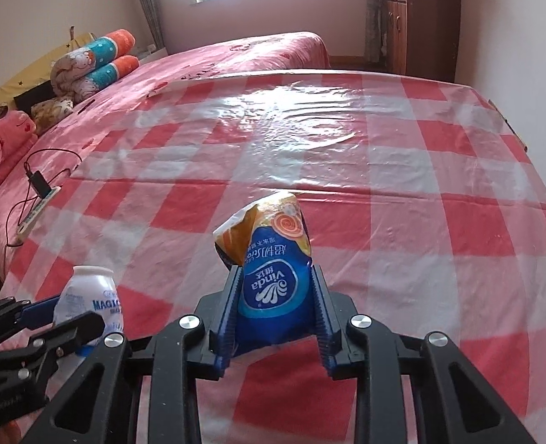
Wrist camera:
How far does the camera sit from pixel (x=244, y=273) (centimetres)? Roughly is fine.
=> 11 centimetres.
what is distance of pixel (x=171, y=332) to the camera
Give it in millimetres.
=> 73 millimetres.
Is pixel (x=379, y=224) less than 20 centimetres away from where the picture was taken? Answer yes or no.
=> Yes.
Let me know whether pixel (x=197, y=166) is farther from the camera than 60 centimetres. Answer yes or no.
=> No.
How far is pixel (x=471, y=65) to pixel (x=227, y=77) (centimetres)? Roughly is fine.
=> 120 centimetres.
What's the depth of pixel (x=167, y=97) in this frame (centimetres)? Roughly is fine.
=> 38 centimetres.
